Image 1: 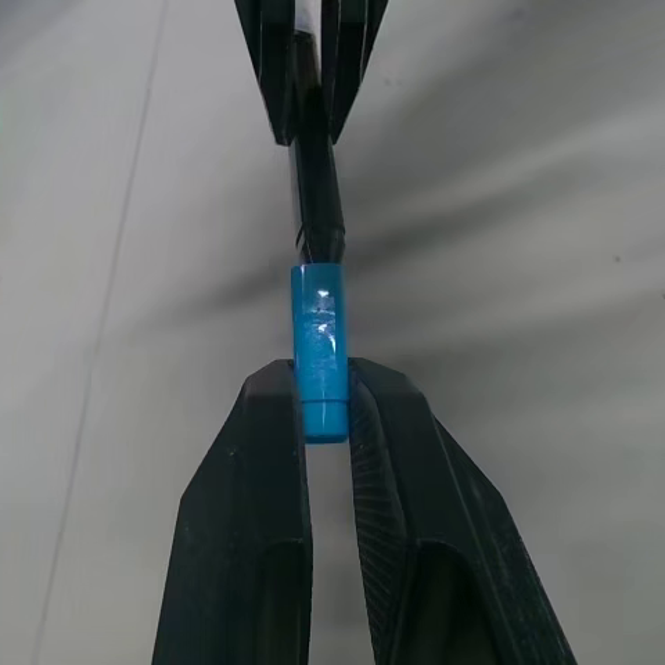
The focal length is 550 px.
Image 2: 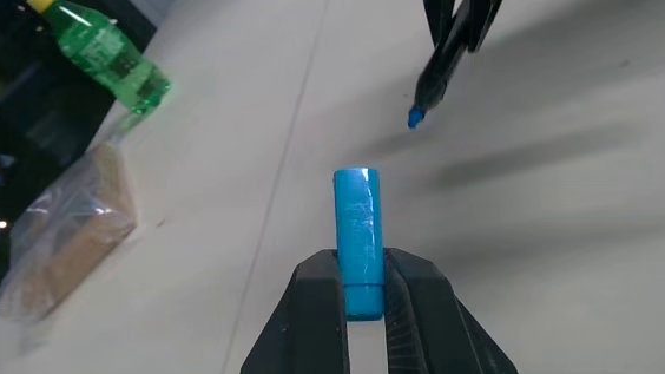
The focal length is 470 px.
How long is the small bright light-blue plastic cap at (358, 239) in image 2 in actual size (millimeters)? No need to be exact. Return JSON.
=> {"answer_mm": 33}
